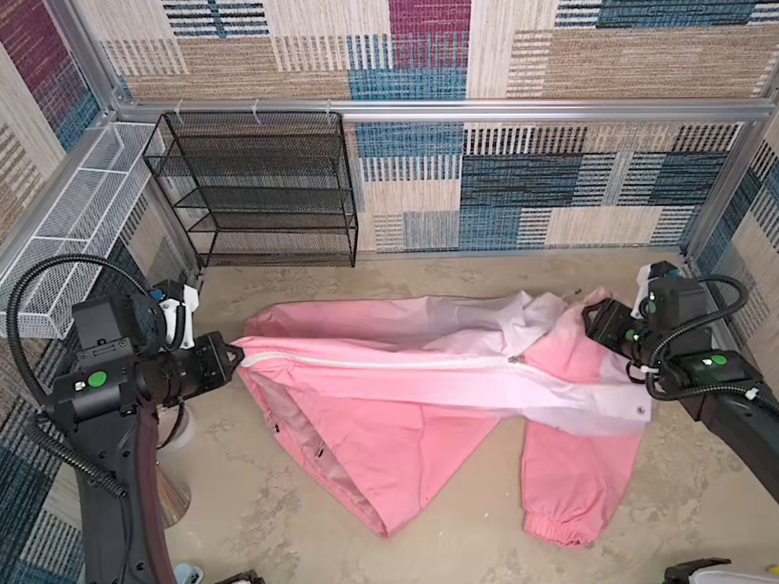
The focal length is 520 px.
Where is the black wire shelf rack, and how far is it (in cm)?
(250, 189), 111.9 cm
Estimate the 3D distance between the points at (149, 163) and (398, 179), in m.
0.470
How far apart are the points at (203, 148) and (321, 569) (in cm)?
80.7
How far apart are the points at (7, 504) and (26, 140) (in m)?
0.513
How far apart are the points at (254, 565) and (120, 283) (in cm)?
56.7
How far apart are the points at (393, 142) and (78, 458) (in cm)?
79.2
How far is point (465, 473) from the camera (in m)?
0.896
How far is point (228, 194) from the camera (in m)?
1.119
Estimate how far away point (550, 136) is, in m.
1.035
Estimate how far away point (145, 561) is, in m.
0.403
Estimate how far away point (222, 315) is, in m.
1.138
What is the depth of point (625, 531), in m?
0.834
